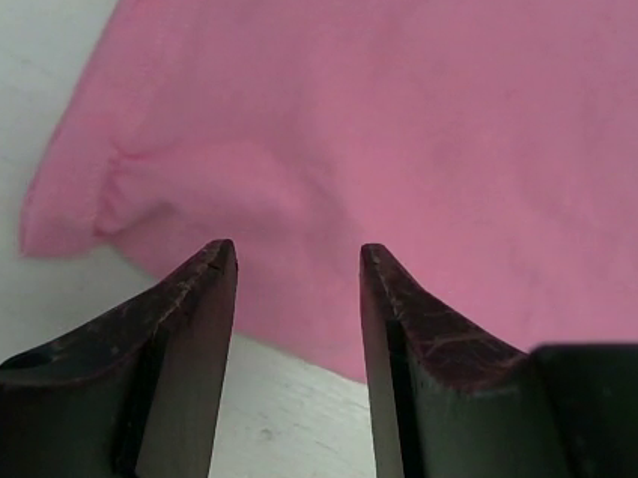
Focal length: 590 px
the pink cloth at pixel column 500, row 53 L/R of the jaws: right
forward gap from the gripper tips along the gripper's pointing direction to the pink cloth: 0.083 m
